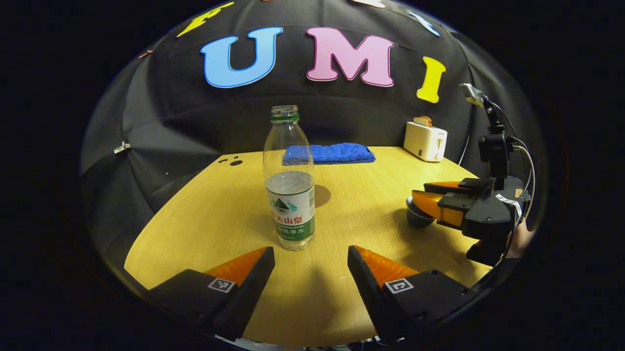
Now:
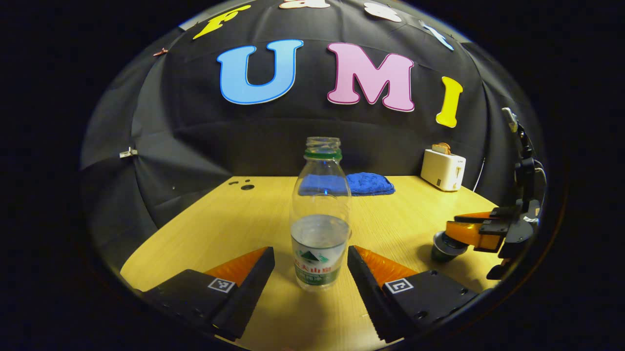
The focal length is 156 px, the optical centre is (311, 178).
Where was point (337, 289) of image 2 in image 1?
[315, 248]
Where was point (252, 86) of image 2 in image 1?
[235, 70]
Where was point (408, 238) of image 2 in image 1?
[386, 202]
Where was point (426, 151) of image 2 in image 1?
[407, 123]
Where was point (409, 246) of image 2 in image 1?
[386, 210]
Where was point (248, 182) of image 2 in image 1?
[237, 158]
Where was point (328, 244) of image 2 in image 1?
[295, 190]
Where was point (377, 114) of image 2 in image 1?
[356, 89]
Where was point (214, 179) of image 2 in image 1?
[204, 159]
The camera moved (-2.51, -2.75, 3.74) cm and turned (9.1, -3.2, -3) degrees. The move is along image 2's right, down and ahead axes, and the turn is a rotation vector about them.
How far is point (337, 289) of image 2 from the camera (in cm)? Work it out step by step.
In image 1: (315, 248)
Lens distortion: too large to triangulate
Estimated depth ≈ 17.4 cm
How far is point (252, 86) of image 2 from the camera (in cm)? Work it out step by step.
In image 1: (235, 70)
Lens distortion: too large to triangulate
Estimated depth ≈ 42.6 cm
